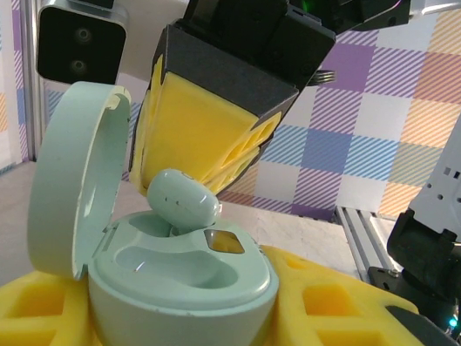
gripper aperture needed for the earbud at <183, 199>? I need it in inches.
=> 0.5
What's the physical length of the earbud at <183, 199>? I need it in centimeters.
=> 1.9
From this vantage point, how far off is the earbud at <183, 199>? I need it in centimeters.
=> 8.5
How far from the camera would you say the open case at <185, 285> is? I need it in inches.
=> 2.3
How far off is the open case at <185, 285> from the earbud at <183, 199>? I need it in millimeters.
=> 28
